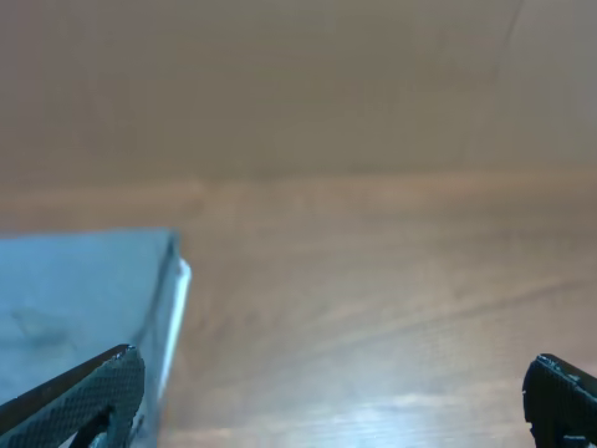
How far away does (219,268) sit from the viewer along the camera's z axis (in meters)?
0.53

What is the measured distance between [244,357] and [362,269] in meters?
0.19

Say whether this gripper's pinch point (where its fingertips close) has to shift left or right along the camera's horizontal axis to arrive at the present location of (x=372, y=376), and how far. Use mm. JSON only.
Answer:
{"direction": "right", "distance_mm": 72}

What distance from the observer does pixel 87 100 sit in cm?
52.9

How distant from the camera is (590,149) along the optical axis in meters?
0.69

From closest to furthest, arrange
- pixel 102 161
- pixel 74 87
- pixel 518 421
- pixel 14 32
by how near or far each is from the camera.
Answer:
pixel 518 421, pixel 14 32, pixel 74 87, pixel 102 161

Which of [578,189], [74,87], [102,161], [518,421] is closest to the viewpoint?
[518,421]

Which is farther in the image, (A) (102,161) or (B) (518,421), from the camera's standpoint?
(A) (102,161)

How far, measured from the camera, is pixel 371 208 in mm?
611

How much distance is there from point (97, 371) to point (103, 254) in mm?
395

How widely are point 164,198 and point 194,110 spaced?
0.14 meters

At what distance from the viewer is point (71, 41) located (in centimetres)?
47.4

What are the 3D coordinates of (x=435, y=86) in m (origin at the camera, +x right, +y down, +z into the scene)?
(0.198, -0.197, 0.563)

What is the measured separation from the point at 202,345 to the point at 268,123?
0.31m

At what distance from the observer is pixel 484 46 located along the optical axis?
1.720ft

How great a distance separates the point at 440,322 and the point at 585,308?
0.20 meters

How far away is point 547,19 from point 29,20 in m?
0.62

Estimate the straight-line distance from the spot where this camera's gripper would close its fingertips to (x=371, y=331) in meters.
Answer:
0.39

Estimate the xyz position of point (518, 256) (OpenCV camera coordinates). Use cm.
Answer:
(31.5, 4.7, 55.1)

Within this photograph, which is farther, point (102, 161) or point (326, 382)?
point (102, 161)

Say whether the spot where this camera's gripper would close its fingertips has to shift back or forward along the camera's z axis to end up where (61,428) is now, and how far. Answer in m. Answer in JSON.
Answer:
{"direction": "back", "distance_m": 0.022}

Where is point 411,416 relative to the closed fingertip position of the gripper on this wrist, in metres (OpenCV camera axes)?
(0.107, 0.163, 0.307)

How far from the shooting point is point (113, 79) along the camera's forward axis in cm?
51.1

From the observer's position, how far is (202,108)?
21.80 inches

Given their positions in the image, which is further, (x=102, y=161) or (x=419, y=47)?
(x=102, y=161)

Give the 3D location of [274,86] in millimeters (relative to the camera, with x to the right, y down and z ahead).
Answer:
(-31, -182, 540)

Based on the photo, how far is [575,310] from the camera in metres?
0.49
